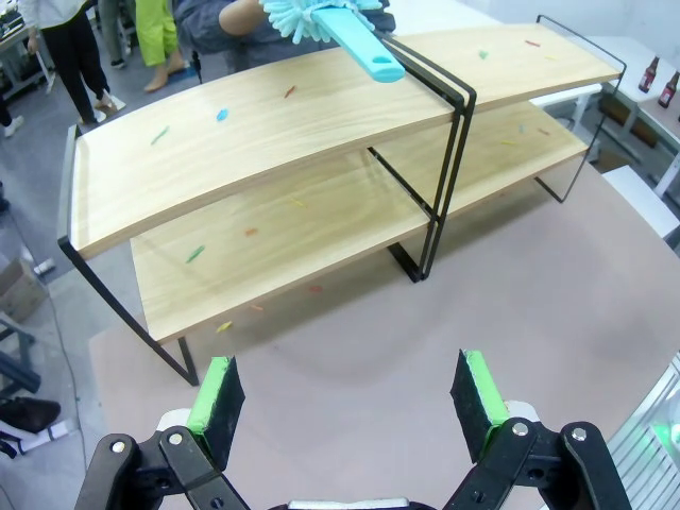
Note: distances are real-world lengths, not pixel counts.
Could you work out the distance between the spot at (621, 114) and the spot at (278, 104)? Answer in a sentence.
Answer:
Going straight from the spot at (621, 114) to the spot at (278, 104) covers 311.0 cm.
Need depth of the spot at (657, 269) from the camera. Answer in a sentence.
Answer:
The photo places the spot at (657, 269) at a depth of 65.5 cm.
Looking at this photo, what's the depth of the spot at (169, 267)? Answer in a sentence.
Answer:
The camera sees the spot at (169, 267) at a depth of 48.2 cm.
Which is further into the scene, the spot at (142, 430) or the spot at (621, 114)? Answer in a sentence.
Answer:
Between the spot at (142, 430) and the spot at (621, 114), the greater distance from the camera belongs to the spot at (621, 114).
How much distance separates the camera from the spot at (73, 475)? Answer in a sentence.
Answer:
The spot at (73, 475) is at a depth of 109.3 cm.
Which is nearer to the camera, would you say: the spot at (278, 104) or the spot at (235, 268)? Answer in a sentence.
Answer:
Checking the spot at (278, 104) against the spot at (235, 268), the one with less depth is the spot at (278, 104).
